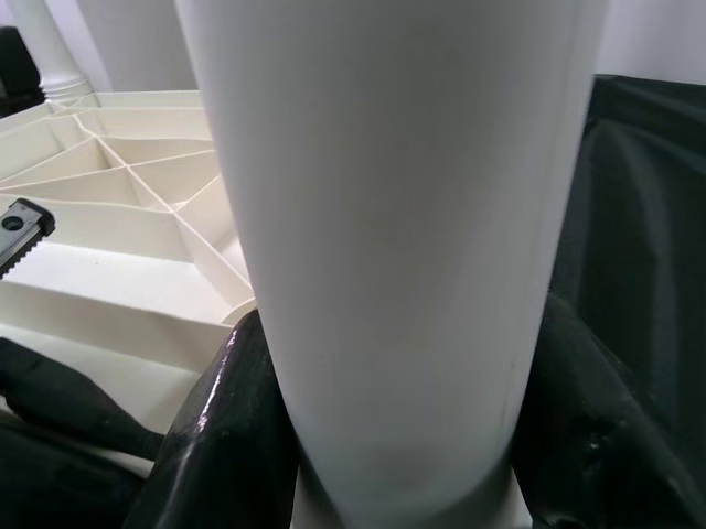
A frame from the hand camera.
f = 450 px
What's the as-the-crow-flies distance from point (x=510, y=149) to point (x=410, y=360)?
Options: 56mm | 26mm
26mm
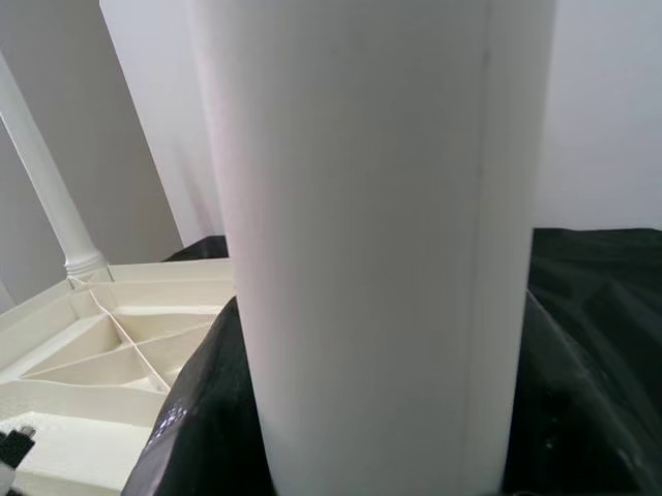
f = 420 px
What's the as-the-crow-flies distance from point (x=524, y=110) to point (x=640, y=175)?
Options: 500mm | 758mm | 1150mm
500mm
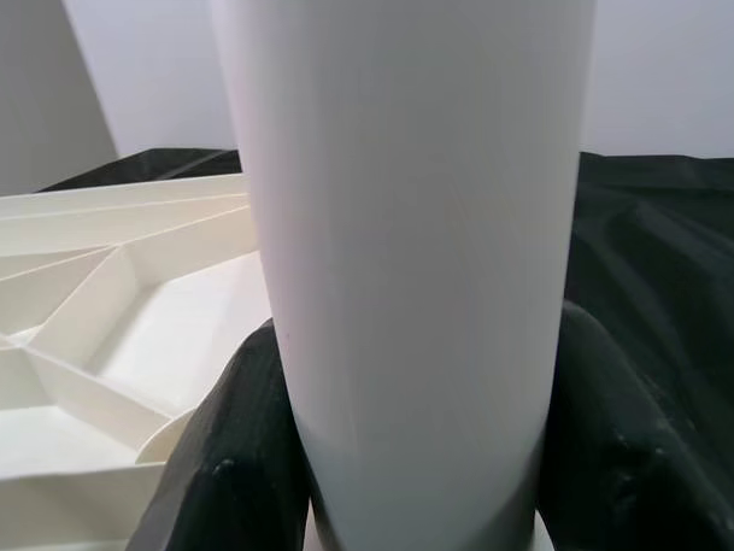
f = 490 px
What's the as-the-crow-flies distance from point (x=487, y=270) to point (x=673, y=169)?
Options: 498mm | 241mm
498mm
